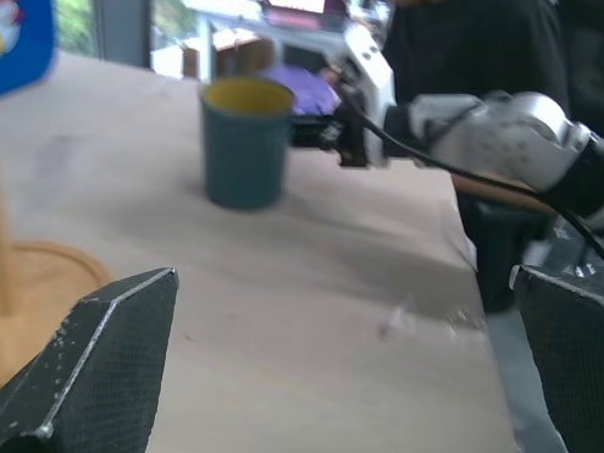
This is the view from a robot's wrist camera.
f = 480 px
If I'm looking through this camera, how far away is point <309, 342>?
The camera is 29 centimetres from point <309, 342>.
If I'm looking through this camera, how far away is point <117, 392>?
The camera is 7 centimetres from point <117, 392>.
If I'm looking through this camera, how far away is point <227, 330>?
The camera is 29 centimetres from point <227, 330>.
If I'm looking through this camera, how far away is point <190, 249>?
The camera is 35 centimetres from point <190, 249>.
